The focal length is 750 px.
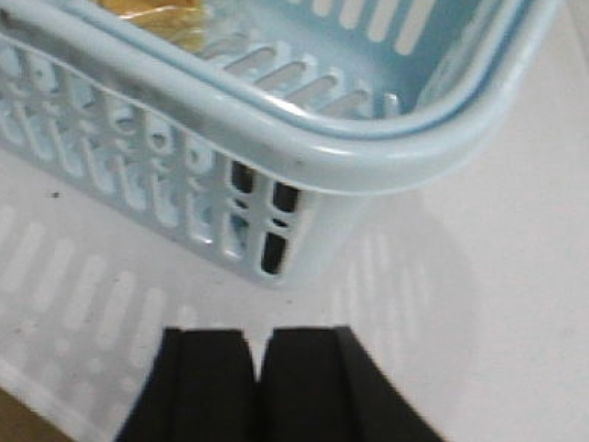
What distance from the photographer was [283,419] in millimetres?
93

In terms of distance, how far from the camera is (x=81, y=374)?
0.368m

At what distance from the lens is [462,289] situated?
0.422 meters

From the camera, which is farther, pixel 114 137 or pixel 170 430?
pixel 114 137

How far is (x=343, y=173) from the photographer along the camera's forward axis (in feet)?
0.747

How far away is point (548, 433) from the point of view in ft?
1.282

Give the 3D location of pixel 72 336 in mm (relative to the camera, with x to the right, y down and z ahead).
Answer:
(-112, 58, 375)

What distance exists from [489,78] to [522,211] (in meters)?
0.221

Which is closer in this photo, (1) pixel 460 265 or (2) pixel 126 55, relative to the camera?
(2) pixel 126 55

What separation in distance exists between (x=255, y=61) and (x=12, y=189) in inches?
6.64

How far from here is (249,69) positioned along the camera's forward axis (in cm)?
46.7

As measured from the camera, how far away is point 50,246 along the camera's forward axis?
0.396 metres

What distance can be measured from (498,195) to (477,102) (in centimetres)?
22.5

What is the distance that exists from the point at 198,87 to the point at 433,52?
245 mm

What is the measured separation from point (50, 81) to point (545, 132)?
0.311m

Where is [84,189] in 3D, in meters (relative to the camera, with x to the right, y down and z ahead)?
(-0.115, -0.017, 0.403)

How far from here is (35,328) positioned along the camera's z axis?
37.5 centimetres

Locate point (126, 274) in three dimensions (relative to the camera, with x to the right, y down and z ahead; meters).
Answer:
(-0.089, 0.028, 0.396)

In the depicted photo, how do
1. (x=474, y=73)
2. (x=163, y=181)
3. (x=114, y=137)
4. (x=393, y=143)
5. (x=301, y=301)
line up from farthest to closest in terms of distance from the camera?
1. (x=301, y=301)
2. (x=163, y=181)
3. (x=114, y=137)
4. (x=474, y=73)
5. (x=393, y=143)

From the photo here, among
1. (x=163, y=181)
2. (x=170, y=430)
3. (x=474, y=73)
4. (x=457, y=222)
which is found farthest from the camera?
(x=457, y=222)

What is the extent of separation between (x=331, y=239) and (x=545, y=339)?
15.4cm

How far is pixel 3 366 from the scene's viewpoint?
0.364m

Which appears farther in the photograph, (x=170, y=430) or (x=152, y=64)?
(x=152, y=64)
